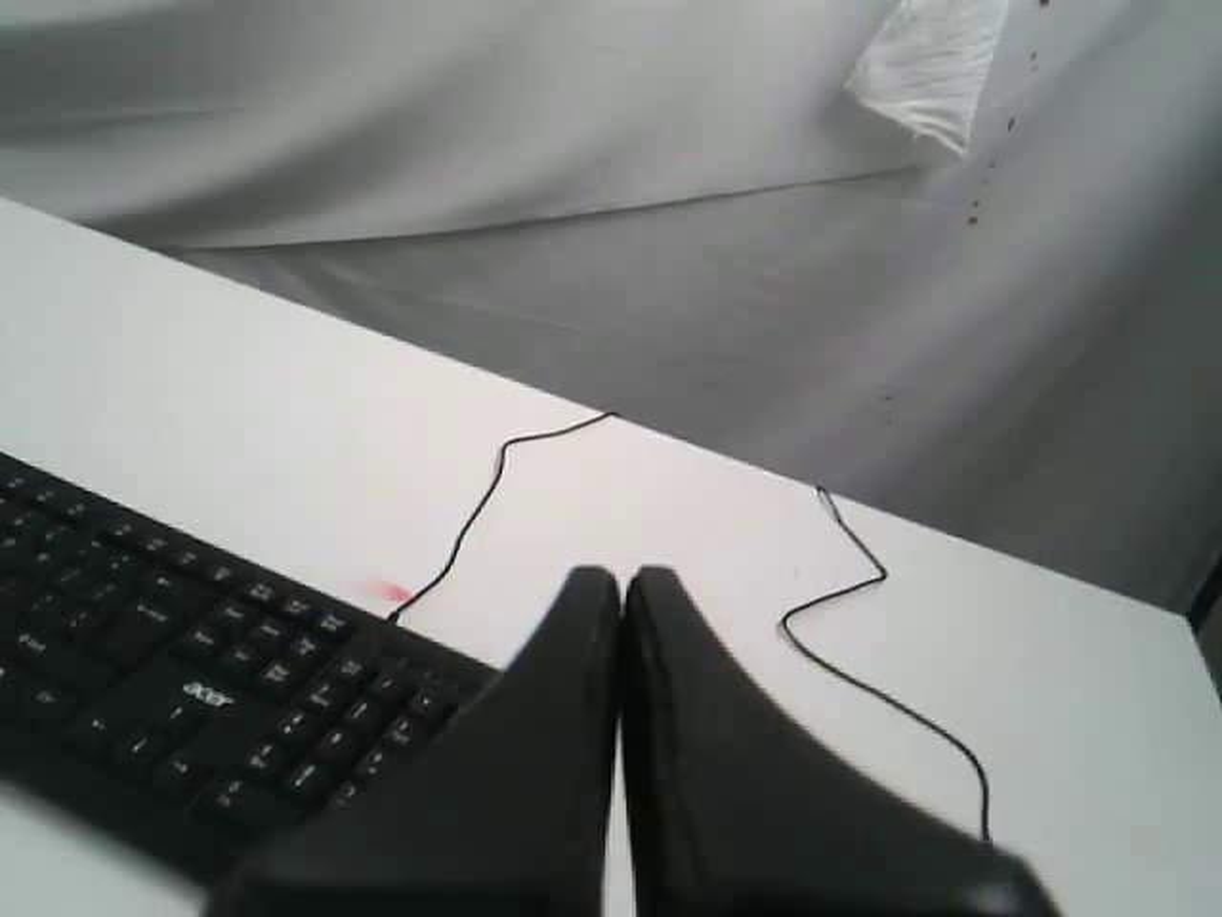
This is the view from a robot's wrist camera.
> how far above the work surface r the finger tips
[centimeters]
24.6 centimeters
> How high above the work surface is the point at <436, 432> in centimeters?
0.0 centimeters
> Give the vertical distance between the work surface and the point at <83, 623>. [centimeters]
2.2 centimeters
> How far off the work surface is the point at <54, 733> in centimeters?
1.9 centimeters
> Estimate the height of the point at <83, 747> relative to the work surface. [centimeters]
1.9 centimeters
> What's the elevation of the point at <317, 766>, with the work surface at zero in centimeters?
2.3 centimeters
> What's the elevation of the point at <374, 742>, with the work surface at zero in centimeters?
2.4 centimeters
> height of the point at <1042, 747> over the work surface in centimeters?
0.0 centimeters
